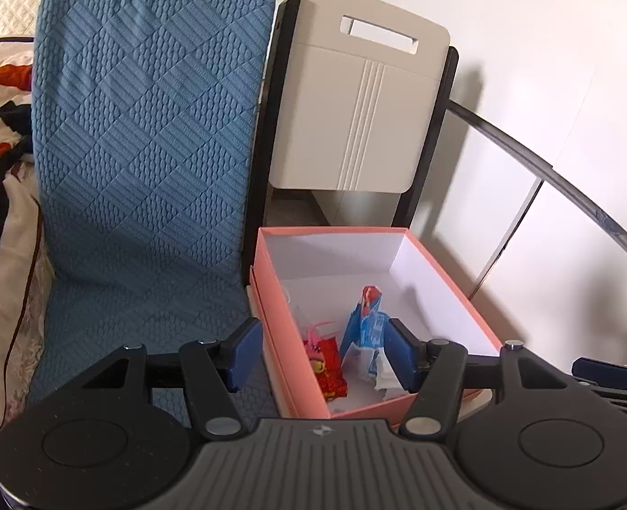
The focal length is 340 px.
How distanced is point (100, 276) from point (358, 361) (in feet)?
1.49

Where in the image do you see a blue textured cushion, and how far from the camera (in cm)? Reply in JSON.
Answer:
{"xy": [144, 166], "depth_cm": 45.3}

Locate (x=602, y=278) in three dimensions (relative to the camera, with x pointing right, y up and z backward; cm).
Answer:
(46.0, -4.1, -39.2)

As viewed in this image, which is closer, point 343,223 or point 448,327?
point 448,327

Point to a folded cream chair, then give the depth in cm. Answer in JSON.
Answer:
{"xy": [361, 98], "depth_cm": 51.1}

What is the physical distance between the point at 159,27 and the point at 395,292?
24.91 inches

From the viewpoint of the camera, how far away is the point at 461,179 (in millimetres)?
695

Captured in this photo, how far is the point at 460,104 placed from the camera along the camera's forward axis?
27.21 inches

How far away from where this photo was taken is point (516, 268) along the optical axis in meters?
0.56

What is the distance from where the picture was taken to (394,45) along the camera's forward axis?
1.621ft

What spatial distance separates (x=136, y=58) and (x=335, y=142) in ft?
1.13

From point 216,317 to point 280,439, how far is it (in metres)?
0.50

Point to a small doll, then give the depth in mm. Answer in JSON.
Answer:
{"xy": [327, 363], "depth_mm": 488}

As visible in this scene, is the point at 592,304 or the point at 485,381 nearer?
the point at 485,381

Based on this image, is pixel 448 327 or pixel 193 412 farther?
pixel 448 327

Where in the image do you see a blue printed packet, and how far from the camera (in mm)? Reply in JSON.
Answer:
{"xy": [365, 324], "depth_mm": 482}

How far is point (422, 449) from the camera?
54 mm

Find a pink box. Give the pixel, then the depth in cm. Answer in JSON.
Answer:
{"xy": [288, 361], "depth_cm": 42.2}

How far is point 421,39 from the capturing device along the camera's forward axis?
0.48 m

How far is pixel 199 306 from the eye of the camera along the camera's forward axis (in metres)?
0.54

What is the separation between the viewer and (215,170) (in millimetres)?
490

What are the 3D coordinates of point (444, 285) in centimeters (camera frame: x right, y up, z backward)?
(23.2, -5.5, -57.0)
